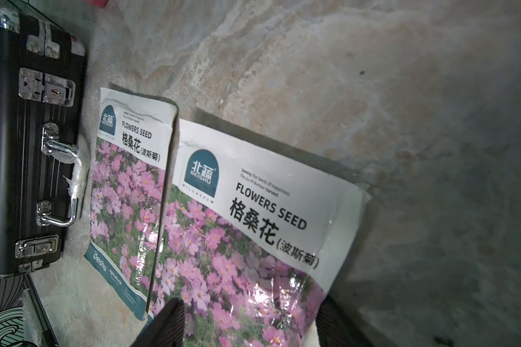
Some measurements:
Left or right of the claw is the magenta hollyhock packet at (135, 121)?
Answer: For the magenta hollyhock packet at (135, 121), it's left.
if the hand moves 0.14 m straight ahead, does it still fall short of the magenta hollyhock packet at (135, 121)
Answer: No.
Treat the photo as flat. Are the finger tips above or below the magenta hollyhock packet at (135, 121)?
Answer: In the photo, the finger tips are below the magenta hollyhock packet at (135, 121).
